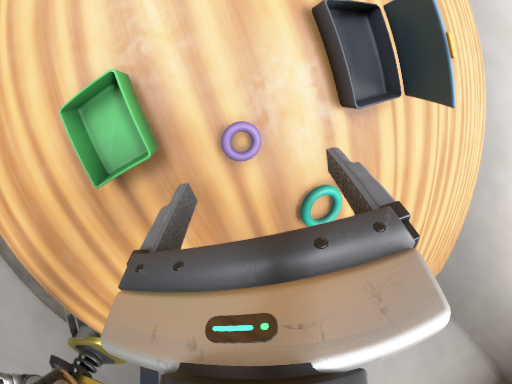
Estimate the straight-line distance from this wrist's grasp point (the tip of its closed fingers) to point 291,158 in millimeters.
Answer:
115

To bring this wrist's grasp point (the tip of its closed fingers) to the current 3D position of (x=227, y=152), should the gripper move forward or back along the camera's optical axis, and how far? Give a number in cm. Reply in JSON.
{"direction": "forward", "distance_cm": 6.4}

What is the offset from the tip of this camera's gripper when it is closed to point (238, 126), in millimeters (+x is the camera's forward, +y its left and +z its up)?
(55, 20, 59)

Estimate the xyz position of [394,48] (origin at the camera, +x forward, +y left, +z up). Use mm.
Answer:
(216, -241, 249)

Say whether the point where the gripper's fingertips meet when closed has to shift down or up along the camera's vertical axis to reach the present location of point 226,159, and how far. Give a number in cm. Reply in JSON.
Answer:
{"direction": "up", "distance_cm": 2.6}

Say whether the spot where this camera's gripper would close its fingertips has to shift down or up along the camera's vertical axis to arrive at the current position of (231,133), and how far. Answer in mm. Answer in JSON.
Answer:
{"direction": "up", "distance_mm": 52}

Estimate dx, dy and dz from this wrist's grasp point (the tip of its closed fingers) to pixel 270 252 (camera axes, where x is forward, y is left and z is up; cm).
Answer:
(-9.2, -0.3, -3.2)

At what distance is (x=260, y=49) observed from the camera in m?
0.185

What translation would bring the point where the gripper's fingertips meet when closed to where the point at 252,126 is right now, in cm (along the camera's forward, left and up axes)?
(6.0, 0.5, 6.1)

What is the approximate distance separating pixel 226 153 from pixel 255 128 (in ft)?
0.142

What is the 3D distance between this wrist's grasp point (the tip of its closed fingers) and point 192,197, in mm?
56

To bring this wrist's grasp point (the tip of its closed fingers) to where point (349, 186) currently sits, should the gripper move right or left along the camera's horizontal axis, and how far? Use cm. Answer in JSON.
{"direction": "right", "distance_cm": 5.2}

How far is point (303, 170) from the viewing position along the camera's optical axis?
0.265 m

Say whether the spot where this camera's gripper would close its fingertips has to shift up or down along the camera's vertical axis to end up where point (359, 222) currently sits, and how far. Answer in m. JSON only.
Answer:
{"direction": "down", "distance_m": 0.023}

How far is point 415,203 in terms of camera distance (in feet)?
1.303

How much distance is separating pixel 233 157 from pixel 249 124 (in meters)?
0.042

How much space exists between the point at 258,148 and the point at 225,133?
0.138 ft

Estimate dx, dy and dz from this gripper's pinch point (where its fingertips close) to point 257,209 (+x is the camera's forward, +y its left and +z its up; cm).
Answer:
(11.9, -0.1, -3.7)

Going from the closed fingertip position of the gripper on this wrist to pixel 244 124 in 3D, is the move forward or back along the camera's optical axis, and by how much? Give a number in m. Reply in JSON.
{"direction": "forward", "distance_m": 0.056}

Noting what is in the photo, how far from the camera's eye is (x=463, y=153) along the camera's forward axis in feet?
1.375
